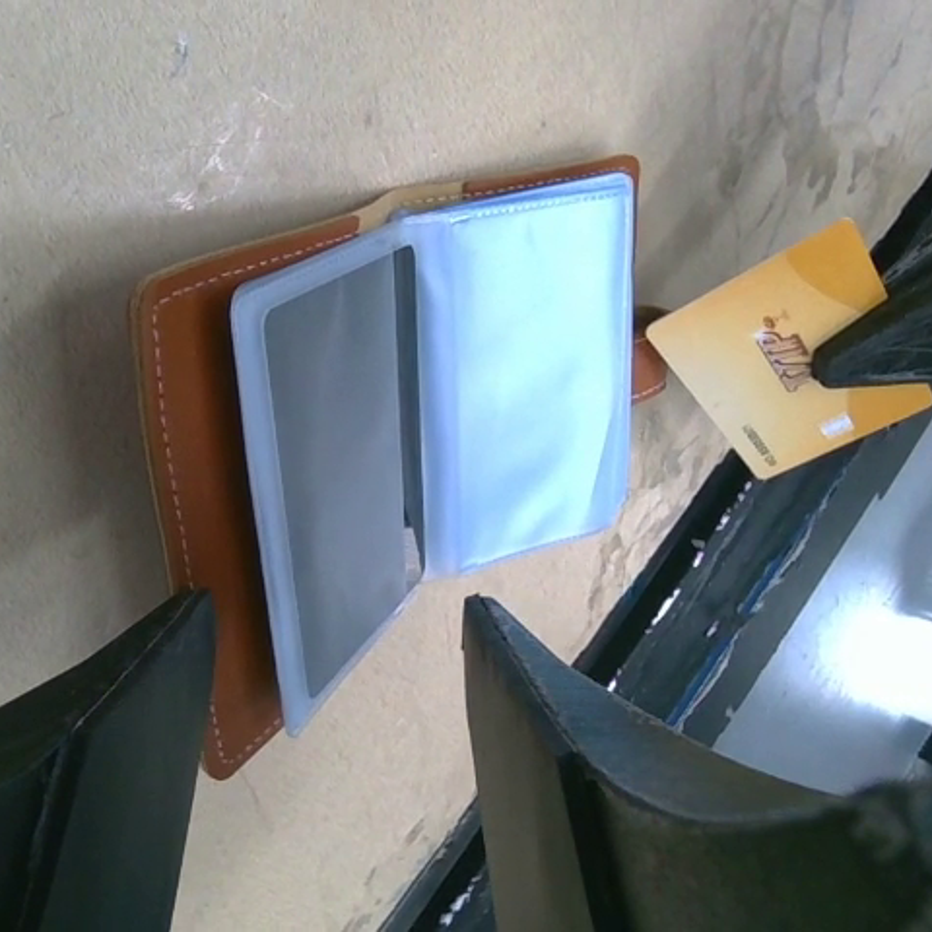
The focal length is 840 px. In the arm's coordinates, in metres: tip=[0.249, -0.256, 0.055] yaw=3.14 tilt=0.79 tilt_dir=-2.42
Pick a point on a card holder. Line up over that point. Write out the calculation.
Card holder: at (432, 344)
Spot straight below the gripper: (293, 581)
Offset right in the image ~ 0.053 m
Offset up in the image ~ 0.036 m
Image right, in the arm's axes = (cos(yaw), sin(yaw)) = (cos(3.14), sin(3.14)) = (-1.000, 0.002)
Image up, in the arm's axes = (-sin(yaw), cos(yaw)) = (-0.002, -1.000)
Move = offset right * image right + offset up * image up = 0.053 * (-1.000, 0.002) + 0.036 * (-0.002, -1.000) = (-0.053, -0.036) m
Goal = tip + move = (0.249, -0.256) + (-0.053, -0.036) = (0.196, -0.292) m
Length of the move = sqrt((-0.053)**2 + (-0.036)**2) = 0.064 m
Lined up to begin with (within 0.02 m)? 0.064 >= 0.02, so no
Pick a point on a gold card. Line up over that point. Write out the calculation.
Gold card: at (734, 344)
Spot straight below the gripper: (293, 581)
Offset right in the image ~ 0.143 m
Offset up in the image ~ 0.029 m
Image right, in the arm's axes = (cos(yaw), sin(yaw)) = (cos(3.14), sin(3.14)) = (-1.000, 0.002)
Image up, in the arm's axes = (-sin(yaw), cos(yaw)) = (-0.002, -1.000)
Move = offset right * image right + offset up * image up = 0.143 * (-1.000, 0.002) + 0.029 * (-0.002, -1.000) = (-0.143, -0.029) m
Goal = tip + move = (0.249, -0.256) + (-0.143, -0.029) = (0.106, -0.285) m
Length of the move = sqrt((-0.143)**2 + (-0.029)**2) = 0.146 m
Lined up to begin with (within 0.02 m)? 0.146 >= 0.02, so no
